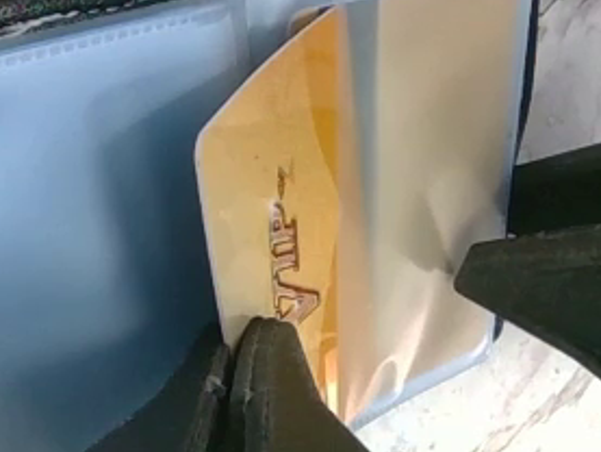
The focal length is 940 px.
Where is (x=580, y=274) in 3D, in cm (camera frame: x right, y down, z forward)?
(5.3, 0.9, 17.9)

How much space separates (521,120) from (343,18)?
2.74 inches

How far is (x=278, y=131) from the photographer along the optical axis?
0.477ft

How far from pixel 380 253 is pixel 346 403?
31mm

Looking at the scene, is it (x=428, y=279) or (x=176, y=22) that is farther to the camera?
(x=428, y=279)

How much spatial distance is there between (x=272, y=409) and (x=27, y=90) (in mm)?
51

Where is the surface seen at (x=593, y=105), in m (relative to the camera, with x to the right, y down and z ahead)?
(0.074, -0.031, 0.239)

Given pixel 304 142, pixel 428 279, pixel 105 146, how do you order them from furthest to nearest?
pixel 428 279, pixel 304 142, pixel 105 146

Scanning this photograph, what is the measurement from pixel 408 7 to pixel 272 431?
3.81 inches

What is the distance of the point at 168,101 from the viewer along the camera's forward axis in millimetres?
134

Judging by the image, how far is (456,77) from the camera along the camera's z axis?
0.18 metres

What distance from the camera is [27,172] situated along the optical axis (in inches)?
4.76

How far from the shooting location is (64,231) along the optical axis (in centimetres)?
12.7

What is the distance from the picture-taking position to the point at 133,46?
127 millimetres

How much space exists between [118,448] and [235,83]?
0.07 metres

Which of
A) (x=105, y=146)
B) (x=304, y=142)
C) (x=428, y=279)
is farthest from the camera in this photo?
(x=428, y=279)

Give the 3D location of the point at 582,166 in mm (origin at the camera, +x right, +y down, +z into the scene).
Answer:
(59, -12, 197)

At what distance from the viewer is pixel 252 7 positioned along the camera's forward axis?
0.14 metres

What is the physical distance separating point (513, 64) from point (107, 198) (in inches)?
3.98

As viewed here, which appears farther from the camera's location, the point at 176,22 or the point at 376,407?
the point at 376,407

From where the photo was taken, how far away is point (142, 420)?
3.96 inches

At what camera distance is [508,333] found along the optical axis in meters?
0.25
